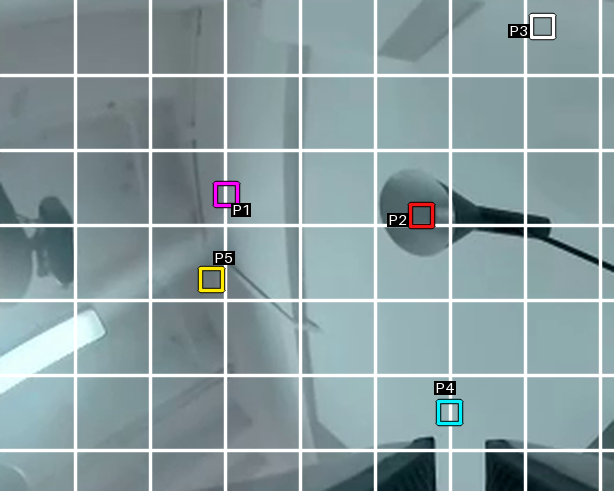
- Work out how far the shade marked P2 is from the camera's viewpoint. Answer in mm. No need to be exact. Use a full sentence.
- Relative to the camera, the shade marked P2 sits at a depth of 496 mm.
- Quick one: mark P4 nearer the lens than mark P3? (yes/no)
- no
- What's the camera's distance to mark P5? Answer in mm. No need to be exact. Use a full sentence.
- The distance between the lens and mark P5 is 2546 mm.
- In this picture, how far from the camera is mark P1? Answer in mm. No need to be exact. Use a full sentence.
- Looking through the camera, mark P1 is about 1803 mm away.
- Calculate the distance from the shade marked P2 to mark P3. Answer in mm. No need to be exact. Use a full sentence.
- A straight line from the shade marked P2 to mark P3 would be 459 mm long.
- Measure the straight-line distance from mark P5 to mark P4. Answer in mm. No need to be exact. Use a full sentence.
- The Euclidean distance from mark P5 to mark P4 measures 1974 mm.
